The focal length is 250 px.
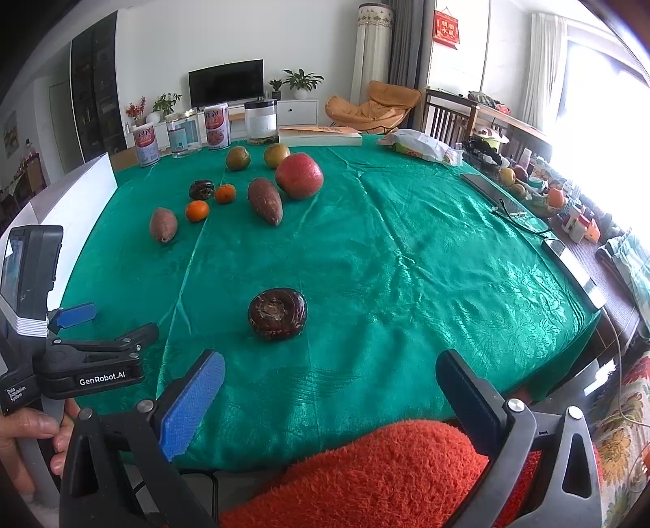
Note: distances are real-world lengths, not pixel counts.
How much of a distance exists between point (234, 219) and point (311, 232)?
10.8cm

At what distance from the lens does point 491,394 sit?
0.070 metres

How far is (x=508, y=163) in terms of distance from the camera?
2.276ft

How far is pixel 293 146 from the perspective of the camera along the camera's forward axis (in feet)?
1.763

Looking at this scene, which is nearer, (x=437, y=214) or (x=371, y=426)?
(x=371, y=426)

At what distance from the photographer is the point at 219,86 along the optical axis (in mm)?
2011

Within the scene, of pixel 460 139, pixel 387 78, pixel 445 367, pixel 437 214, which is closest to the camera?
pixel 445 367

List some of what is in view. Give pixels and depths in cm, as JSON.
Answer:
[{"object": "dark fruit", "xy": [277, 313], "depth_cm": 18.2}, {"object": "large red fruit", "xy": [299, 175], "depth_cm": 30.7}, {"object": "orange fleece", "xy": [378, 466], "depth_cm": 10.0}, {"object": "desk", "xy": [446, 259], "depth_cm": 26.9}]

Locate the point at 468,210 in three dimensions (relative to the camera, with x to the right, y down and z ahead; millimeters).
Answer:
(232, -114, 360)

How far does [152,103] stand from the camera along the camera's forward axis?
6.069ft

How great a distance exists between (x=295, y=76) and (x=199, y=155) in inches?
99.73

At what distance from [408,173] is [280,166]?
0.876 feet

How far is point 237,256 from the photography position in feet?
0.840

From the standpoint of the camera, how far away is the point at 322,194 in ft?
1.183

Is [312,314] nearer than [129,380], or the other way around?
[129,380]

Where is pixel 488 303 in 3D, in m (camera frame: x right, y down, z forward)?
(0.168, 0.025, 0.224)

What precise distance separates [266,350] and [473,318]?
0.190m

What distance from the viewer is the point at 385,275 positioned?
0.804 ft
